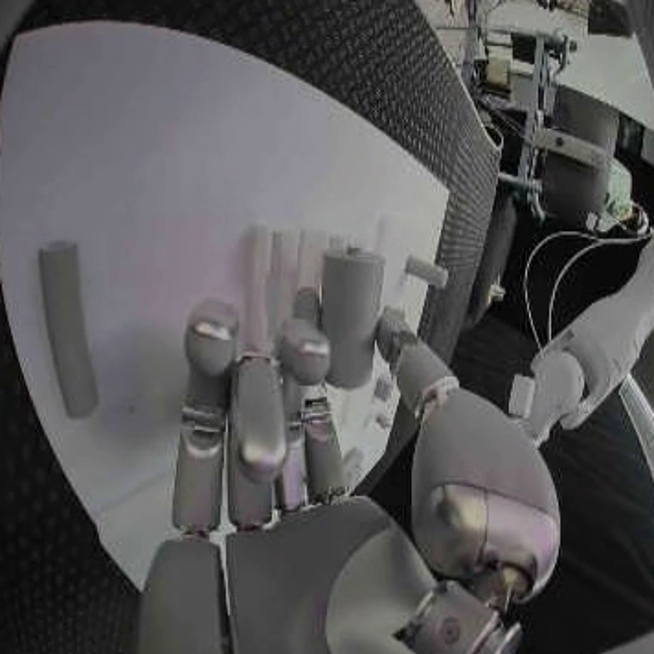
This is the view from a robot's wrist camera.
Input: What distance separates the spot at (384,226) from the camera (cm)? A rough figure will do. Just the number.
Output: 20
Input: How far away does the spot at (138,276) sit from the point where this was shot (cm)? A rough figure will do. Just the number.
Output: 9
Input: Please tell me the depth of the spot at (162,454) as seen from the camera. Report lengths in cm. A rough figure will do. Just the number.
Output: 11
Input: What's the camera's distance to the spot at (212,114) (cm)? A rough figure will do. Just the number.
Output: 9
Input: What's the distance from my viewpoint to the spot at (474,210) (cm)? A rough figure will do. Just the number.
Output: 42
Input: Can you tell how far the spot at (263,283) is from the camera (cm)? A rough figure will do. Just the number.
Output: 13
